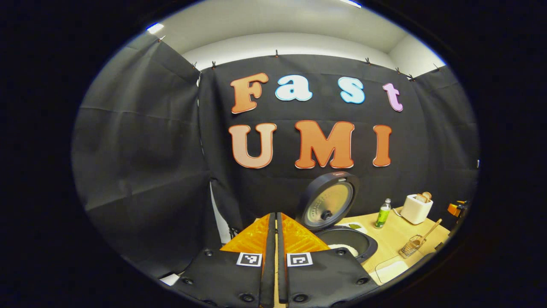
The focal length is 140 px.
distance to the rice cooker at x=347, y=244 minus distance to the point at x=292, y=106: -44.9 centimeters
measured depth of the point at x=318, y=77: 74.8 centimeters
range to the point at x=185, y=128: 75.2 centimeters
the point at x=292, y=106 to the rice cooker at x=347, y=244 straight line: 85.4 centimeters
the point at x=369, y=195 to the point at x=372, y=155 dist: 32.0 centimeters
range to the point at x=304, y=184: 81.4 centimeters
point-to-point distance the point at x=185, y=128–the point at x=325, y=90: 96.2 centimeters
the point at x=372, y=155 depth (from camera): 72.2 centimeters
